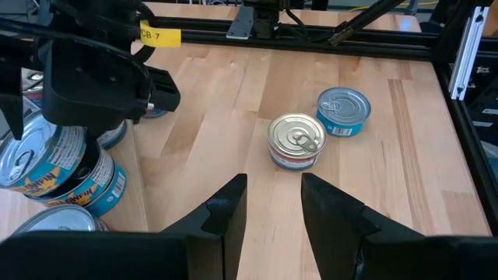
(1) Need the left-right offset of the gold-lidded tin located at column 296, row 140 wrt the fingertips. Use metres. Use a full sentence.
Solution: In the left-right direction, the gold-lidded tin located at column 296, row 140 is displaced from the claw by 0.055 metres right.
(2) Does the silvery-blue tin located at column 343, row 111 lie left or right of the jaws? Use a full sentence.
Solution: The side of the gripper that the silvery-blue tin located at column 343, row 111 is on is the right.
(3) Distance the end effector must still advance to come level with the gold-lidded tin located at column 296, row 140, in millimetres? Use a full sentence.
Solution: To be level with the gold-lidded tin located at column 296, row 140, the gripper must still advance 248 millimetres.
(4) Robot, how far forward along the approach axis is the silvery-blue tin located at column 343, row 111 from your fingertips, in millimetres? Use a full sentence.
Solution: In the pointing direction, the distance still to close between the jaws and the silvery-blue tin located at column 343, row 111 is 301 millimetres.
